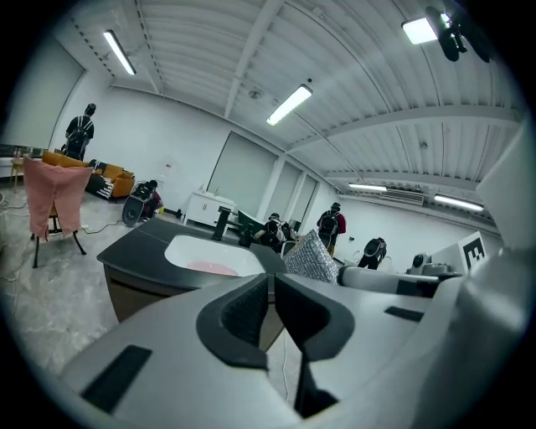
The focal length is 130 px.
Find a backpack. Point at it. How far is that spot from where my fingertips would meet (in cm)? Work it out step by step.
Where the fingertips would meet: at (277, 271), depth: about 11.0 cm
Backpack: at (328, 222), depth: about 217.7 cm
Ahead = object depth - fingertip depth = 217.7 - 11.0 = 206.7 cm
Right of the fingertips: about 108.2 cm
Down from the fingertips: about 10.4 cm
Total distance = sqrt(ahead^2 + right^2 + down^2) = sqrt(206.7^2 + 108.2^2 + 10.4^2) = 233.5 cm
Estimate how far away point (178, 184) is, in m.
2.554
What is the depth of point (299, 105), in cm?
173.9
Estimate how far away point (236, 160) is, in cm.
312.0
